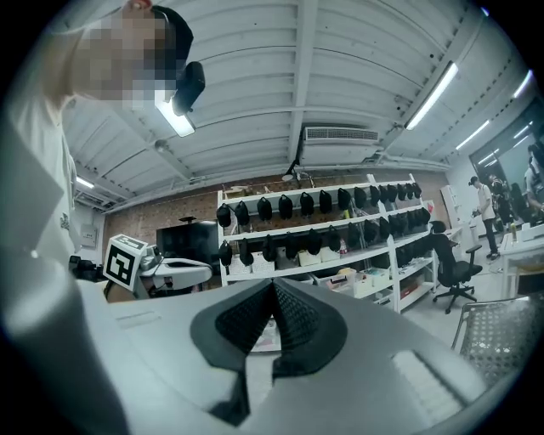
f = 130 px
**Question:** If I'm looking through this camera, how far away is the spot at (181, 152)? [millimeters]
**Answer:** around 1722 millimeters

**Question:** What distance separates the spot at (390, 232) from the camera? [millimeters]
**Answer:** around 1208 millimeters

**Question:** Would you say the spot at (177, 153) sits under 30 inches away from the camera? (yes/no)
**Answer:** no

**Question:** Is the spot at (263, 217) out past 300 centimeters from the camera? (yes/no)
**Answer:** no

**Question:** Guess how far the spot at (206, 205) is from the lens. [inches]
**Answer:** around 84.3 inches

